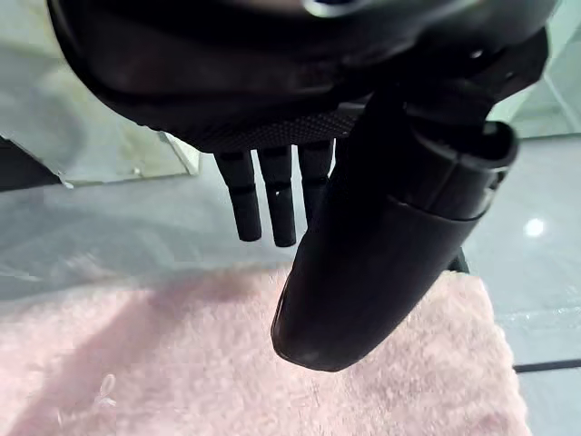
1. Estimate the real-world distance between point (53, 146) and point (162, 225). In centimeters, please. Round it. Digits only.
12
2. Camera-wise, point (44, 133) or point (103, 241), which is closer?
point (44, 133)
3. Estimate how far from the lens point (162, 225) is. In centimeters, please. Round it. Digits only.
30
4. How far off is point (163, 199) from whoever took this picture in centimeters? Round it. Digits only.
31
